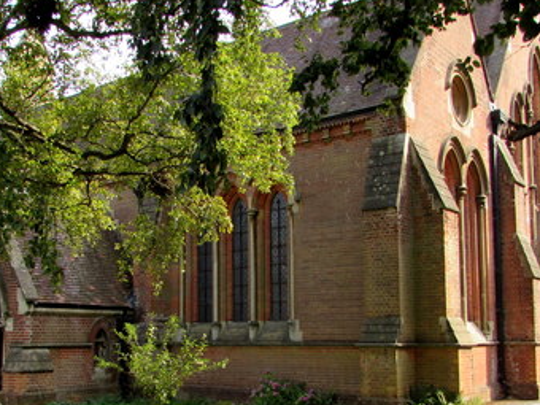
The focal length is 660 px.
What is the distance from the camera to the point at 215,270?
19115 millimetres

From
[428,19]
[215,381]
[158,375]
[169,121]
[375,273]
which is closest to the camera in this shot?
[428,19]

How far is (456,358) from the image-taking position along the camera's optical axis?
579 inches

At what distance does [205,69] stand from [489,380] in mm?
16830

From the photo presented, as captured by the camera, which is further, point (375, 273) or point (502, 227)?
point (502, 227)

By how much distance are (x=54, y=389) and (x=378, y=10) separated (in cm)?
1508

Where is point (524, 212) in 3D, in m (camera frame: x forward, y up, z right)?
(21.17, -0.35, 7.92)

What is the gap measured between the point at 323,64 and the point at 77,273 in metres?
15.7

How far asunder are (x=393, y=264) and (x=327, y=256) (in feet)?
7.15

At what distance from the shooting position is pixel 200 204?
11967 millimetres

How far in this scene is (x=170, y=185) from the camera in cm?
1192

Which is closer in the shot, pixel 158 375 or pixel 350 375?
pixel 158 375

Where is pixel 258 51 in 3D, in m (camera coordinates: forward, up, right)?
(10.13, 2.22, -0.19)

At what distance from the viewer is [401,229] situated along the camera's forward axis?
1525cm

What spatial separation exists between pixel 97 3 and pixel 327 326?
10.2 m

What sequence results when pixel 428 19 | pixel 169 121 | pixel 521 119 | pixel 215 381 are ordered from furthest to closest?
pixel 521 119, pixel 215 381, pixel 169 121, pixel 428 19

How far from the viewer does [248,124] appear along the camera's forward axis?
10616 mm

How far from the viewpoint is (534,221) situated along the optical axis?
77.1 feet

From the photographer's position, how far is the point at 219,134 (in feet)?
13.4

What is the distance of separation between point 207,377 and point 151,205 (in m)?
5.37

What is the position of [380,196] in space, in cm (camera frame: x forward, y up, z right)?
(1544, 11, 252)

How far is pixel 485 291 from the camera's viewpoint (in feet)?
63.1

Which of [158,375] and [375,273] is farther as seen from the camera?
[375,273]
